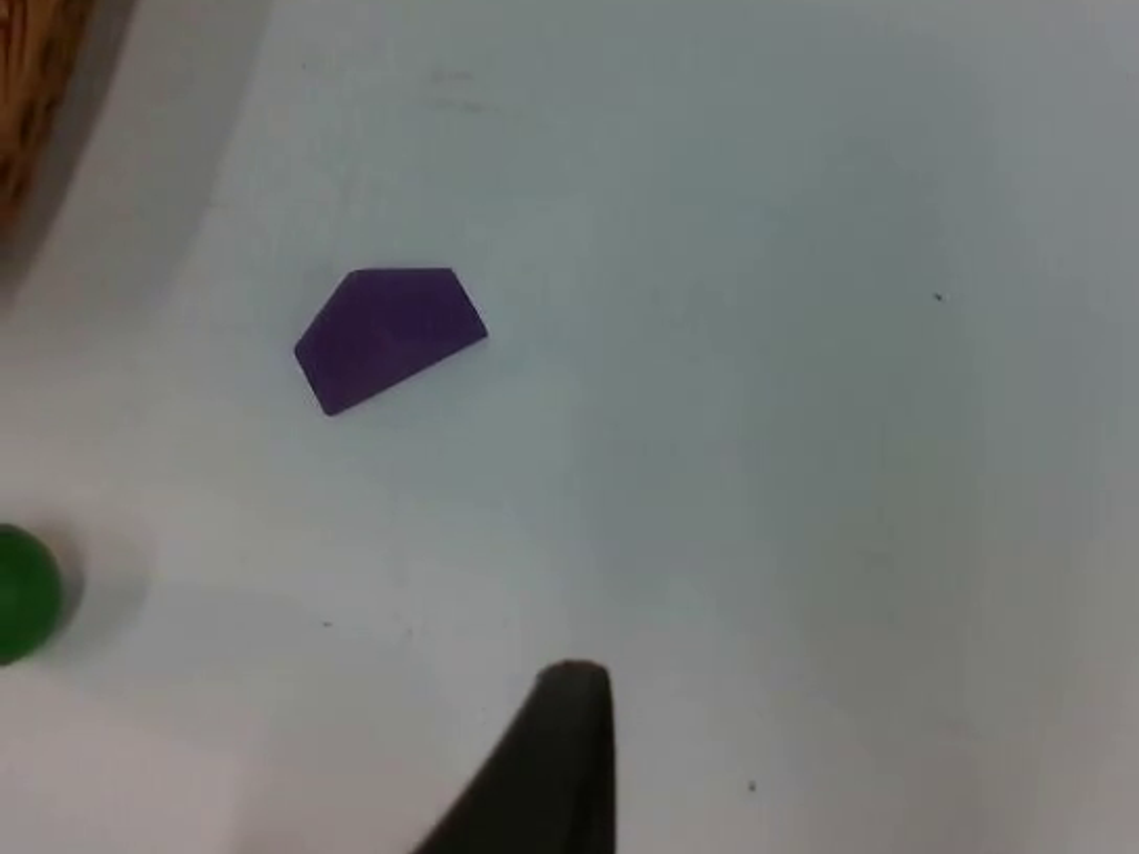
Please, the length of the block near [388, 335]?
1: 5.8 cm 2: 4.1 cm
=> 1
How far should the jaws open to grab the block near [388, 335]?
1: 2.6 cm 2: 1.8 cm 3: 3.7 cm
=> 3
